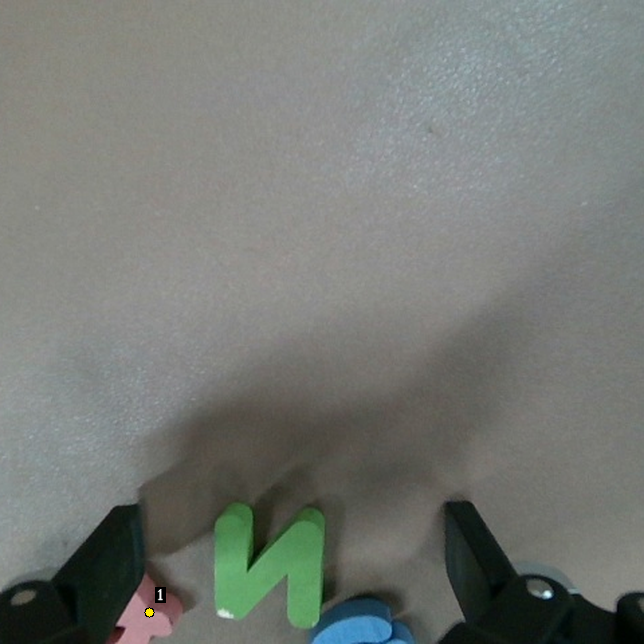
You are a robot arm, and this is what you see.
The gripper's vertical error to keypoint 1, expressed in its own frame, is 2.0 cm down.
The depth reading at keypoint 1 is 14.6 cm.
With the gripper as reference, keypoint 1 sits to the left.
